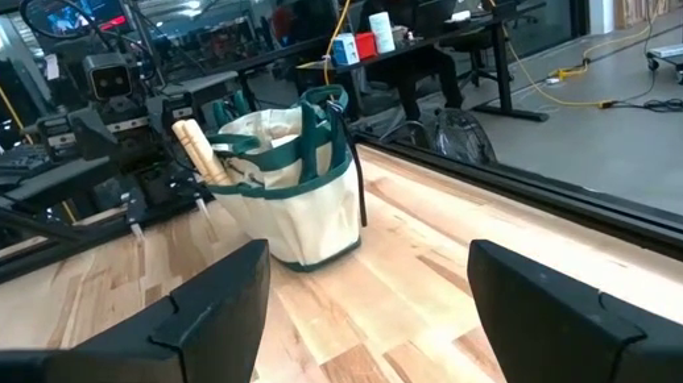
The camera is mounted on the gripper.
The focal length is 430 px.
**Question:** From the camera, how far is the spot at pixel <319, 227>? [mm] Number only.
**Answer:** 431

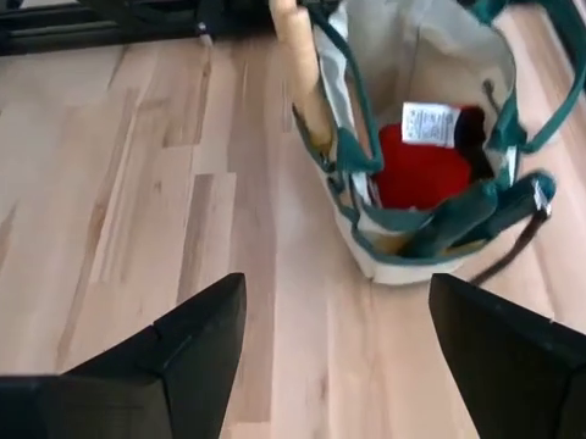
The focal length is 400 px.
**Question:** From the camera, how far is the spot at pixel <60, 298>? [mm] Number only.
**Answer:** 368

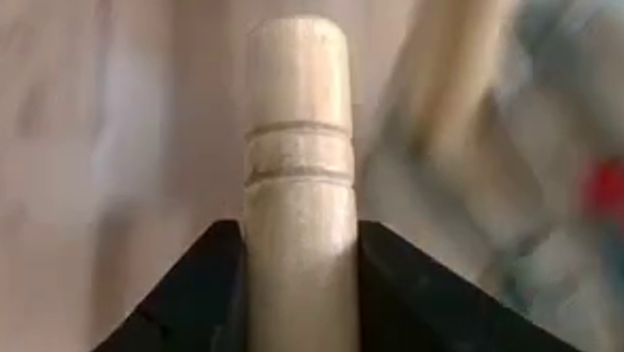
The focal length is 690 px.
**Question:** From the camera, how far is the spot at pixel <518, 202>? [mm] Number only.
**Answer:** 244

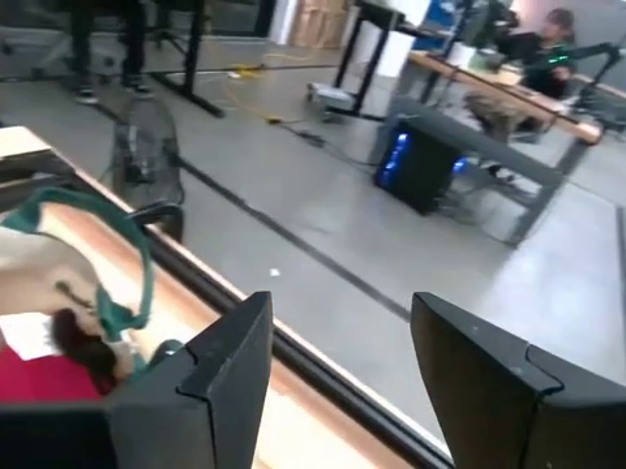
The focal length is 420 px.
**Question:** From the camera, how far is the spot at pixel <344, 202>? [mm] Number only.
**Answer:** 2634

